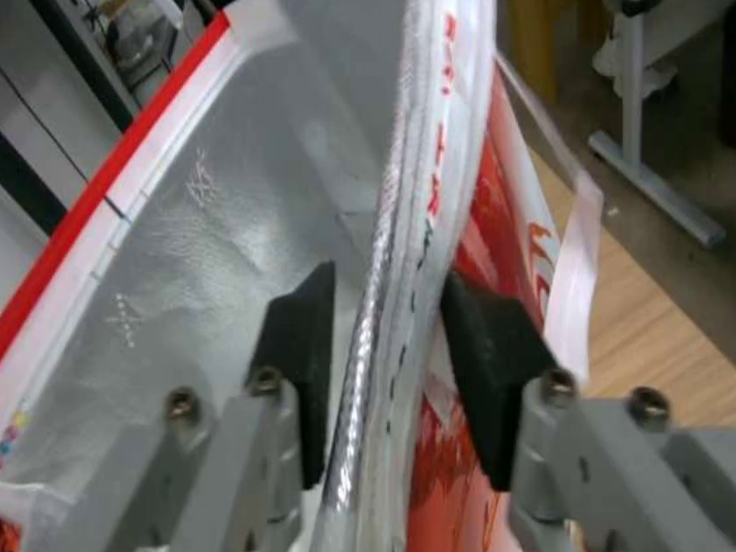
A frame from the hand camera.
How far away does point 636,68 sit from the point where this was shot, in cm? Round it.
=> 118 centimeters
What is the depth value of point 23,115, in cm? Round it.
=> 86 centimeters
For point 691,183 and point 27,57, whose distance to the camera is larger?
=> Point 691,183
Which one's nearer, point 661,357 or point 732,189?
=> Point 661,357
